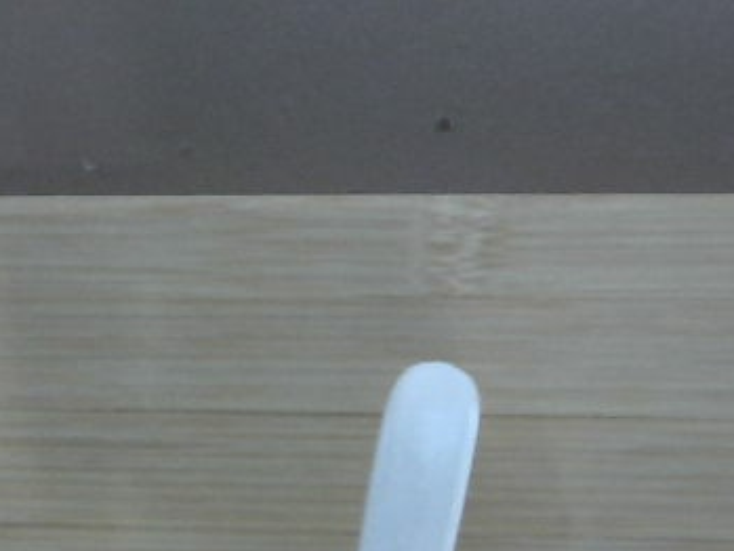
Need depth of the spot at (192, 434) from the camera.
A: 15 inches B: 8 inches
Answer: B
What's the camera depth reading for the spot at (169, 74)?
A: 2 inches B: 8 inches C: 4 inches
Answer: B
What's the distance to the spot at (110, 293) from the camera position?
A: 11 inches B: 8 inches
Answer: B
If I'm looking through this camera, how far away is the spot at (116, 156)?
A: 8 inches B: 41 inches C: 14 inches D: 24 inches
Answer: A
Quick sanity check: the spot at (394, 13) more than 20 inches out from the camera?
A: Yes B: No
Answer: B
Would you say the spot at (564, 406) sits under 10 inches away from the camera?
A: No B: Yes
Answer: B
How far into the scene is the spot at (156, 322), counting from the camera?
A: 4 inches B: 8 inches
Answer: B
